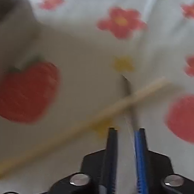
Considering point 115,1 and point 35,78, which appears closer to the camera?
point 35,78

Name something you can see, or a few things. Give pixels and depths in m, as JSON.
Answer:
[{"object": "wooden chopstick", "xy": [75, 130], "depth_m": 0.204}]

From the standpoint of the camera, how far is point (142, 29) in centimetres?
25.6

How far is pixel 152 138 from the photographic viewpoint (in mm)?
192

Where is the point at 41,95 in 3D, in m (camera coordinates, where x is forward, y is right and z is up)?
(0.226, -0.056, 0.001)

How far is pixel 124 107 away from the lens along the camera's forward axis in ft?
0.689

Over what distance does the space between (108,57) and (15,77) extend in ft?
0.346

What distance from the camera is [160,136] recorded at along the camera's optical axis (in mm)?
192

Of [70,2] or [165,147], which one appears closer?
[165,147]

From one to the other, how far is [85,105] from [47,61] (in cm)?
7.3

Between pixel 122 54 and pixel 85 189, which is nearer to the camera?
pixel 85 189

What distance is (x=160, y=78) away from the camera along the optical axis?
0.221 metres

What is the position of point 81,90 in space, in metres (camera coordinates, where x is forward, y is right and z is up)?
(0.225, -0.016, 0.006)

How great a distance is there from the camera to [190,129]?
192 millimetres

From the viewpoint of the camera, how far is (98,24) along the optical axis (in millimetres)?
269

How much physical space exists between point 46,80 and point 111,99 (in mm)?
73

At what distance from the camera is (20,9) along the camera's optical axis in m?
0.223

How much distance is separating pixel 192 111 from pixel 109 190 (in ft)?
0.491
